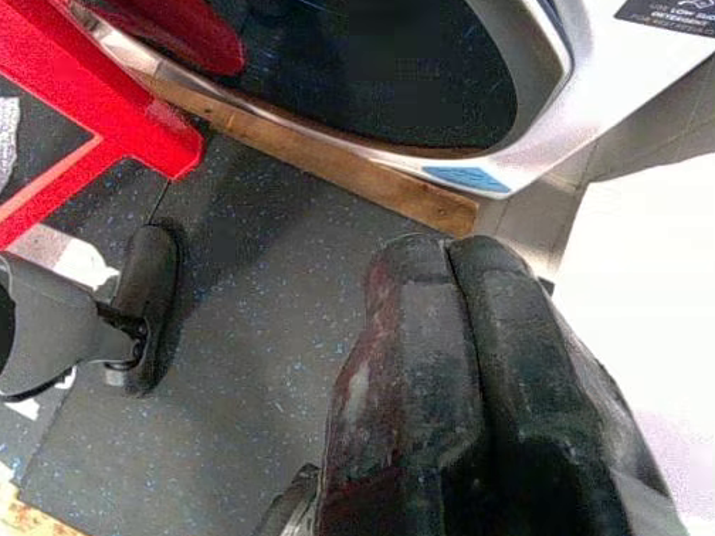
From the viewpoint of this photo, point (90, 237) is 0.69 meters away.
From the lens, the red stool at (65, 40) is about 0.43 meters away.
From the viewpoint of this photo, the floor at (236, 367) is 0.66 meters away.
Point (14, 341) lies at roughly 0.37 meters from the camera.
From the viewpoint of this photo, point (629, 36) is 0.25 meters away.
